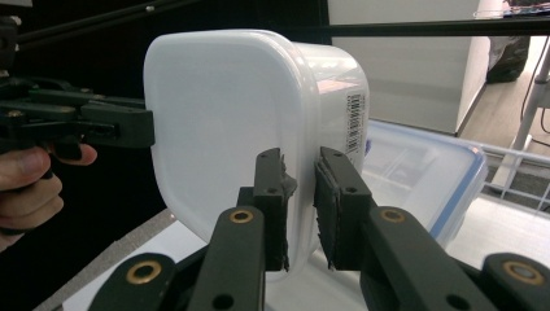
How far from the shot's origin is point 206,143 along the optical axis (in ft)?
0.544

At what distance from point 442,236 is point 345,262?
4.65 inches

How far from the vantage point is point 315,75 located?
108 millimetres

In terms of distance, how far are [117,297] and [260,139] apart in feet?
0.284

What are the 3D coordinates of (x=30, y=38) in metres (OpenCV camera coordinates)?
(-0.713, -0.342, 0.819)

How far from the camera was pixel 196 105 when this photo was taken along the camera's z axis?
0.534 feet

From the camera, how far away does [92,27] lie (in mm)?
923

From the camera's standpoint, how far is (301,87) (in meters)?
0.098

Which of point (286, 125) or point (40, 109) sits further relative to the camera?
point (40, 109)

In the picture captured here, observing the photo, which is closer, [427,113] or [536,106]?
[536,106]

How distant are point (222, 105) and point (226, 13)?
128.7cm

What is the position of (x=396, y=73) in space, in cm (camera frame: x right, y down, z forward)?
(68.2, -46.0, 157.3)

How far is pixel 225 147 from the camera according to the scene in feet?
0.508

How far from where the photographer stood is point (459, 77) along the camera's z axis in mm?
1387

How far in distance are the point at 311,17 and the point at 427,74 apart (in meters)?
0.674

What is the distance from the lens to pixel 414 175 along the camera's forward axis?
0.205 meters

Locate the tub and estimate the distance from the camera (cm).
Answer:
(260,110), 12.0 cm

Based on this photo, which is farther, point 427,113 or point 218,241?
point 427,113
